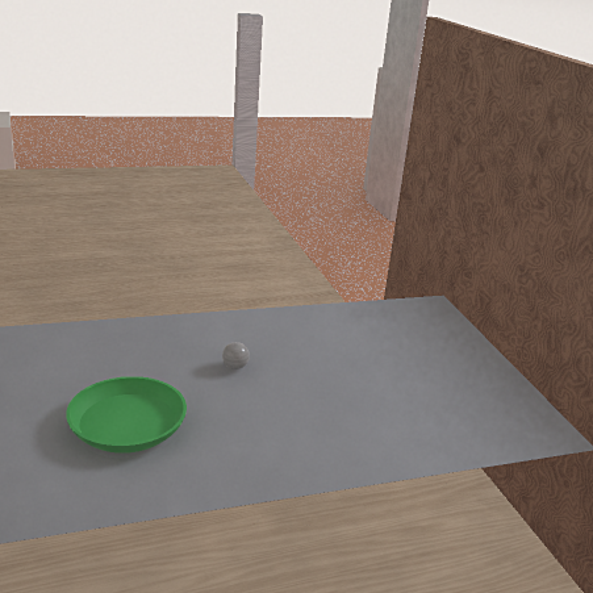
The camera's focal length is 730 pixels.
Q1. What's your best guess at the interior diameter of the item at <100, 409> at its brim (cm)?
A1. 9.3 cm

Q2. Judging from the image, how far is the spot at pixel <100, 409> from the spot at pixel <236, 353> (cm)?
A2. 13.6 cm

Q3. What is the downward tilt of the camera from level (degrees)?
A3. 27 deg

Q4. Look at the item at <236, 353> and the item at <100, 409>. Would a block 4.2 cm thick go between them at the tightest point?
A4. Yep

